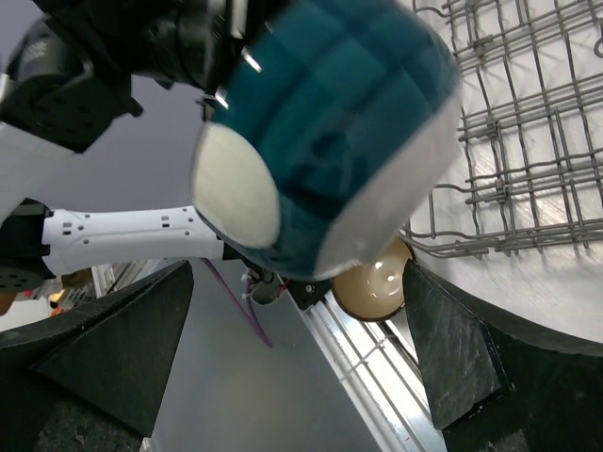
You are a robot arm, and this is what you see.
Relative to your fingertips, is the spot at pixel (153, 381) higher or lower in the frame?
Lower
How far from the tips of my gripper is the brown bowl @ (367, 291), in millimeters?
Approximately 330 mm
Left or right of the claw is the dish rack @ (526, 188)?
Right
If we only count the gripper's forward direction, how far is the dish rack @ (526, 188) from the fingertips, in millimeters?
Approximately 206 mm
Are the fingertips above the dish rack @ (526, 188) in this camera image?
No
